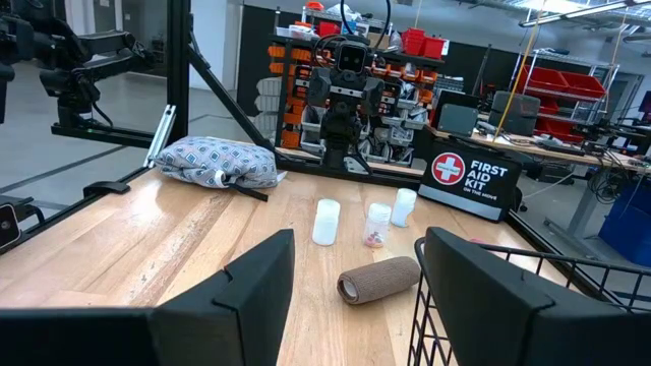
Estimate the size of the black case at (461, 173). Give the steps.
Real size ≈ 17.2 cm
Opposite edges: (428, 161), (514, 192)
Apparent size = √((514 − 428)² + (192 − 161)²) = 91 px
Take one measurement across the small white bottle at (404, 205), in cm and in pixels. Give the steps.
Real size ≈ 6.8 cm
Opposite edges: (398, 226), (409, 189)
Apparent size = √((409 − 398)² + (226 − 189)²) = 39 px
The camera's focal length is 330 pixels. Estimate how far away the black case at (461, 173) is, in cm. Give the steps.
Distance = focal length × real size ÷ apparent size = 330 × 17.2 ÷ 91 = 62.4 cm
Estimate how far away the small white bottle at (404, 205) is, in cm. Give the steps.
Distance = focal length × real size ÷ apparent size = 330 × 6.8 ÷ 39 = 57.5 cm
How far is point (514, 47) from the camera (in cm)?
460.4
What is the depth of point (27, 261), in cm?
34.7
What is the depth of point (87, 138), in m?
0.744
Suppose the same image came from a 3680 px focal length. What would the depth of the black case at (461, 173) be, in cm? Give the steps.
Distance = focal length × real size ÷ apparent size = 3680 × 17.2 ÷ 91 = 695.6 cm
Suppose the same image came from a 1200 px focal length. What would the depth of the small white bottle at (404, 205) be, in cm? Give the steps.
Distance = focal length × real size ÷ apparent size = 1200 × 6.8 ÷ 39 = 209.2 cm
